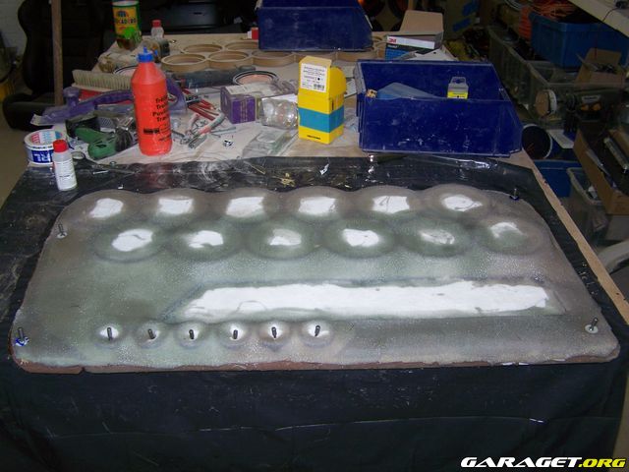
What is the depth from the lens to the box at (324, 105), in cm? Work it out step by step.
Edge pixels: (323, 57), (319, 142)
Physical span across the line of sight ≈ 21.3 cm
Apparent span = √((323 − 319)² + (142 − 57)²) = 85 px
Focal length ≈ 690 px
Depth = focal length × physical span ÷ apparent span = 690 × 21.3 ÷ 85 = 172.9 cm
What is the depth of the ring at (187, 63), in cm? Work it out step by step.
Edge pixels: (161, 63), (208, 63)
Physical span across the line of sight ≈ 15.3 cm
Apparent span = 208 − 161 = 47 px
Depth = focal length × physical span ÷ apparent span = 690 × 15.3 ÷ 47 = 224.6 cm
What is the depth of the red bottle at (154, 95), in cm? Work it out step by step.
Edge pixels: (144, 48), (158, 156)
Physical span across the line of sight ≈ 25.9 cm
Apparent span = √((158 − 144)² + (156 − 48)²) = 109 px
Depth = focal length × physical span ÷ apparent span = 690 × 25.9 ÷ 109 = 164.0 cm
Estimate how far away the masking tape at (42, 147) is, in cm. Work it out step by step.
Edge pixels: (23, 139), (65, 139)
Physical span across the line of sight ≈ 10.0 cm
Apparent span = 65 − 23 = 42 px
Depth = focal length × physical span ÷ apparent span = 690 × 10.0 ÷ 42 = 164.3 cm
